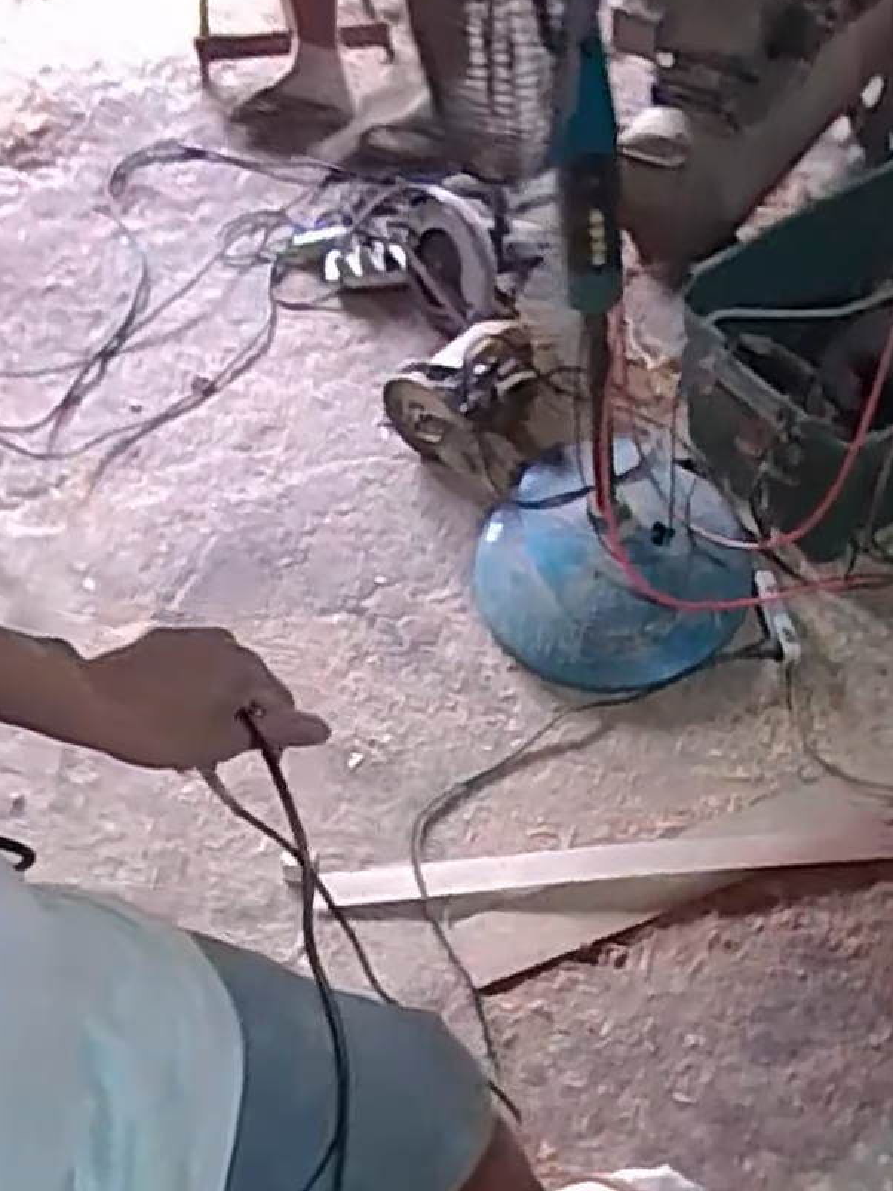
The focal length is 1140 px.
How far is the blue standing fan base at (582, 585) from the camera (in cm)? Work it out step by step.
Edge pixels: (471, 568), (754, 568)
Actual size ≈ 40.4 cm
Size in pixels = 754 - 471 = 283 px
Distance = focal length × actual size / size in pixels = 1140 × 40.4 / 283 = 162.7 cm
